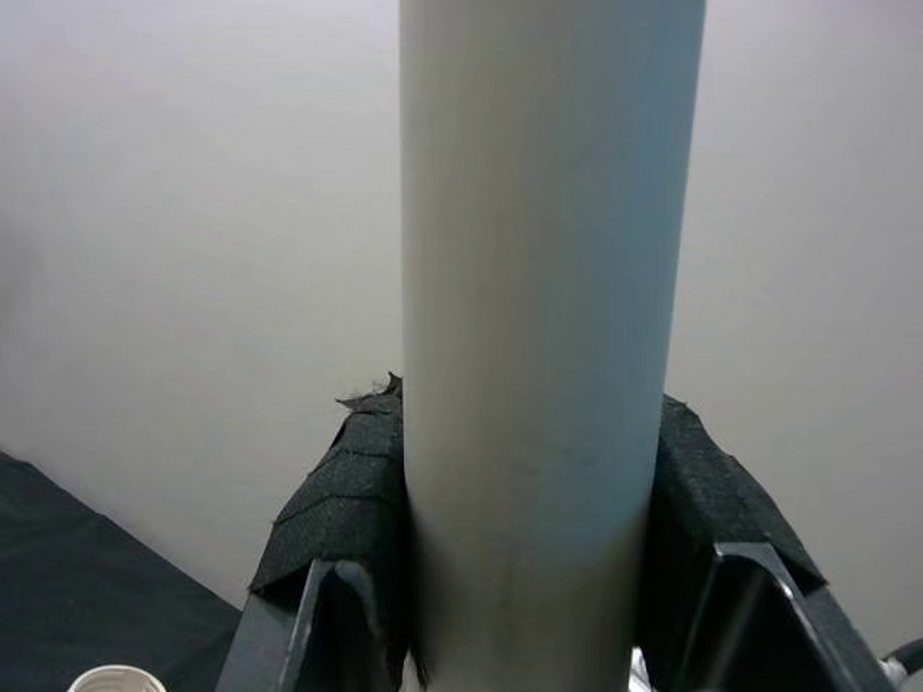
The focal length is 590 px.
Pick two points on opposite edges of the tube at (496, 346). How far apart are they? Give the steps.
Physical size ≈ 2.9 cm
Edges: (404, 346), (668, 346)
Apparent size = 668 − 404 = 264 px
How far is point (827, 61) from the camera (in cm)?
52.0
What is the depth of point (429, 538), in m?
0.069
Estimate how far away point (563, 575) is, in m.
0.065
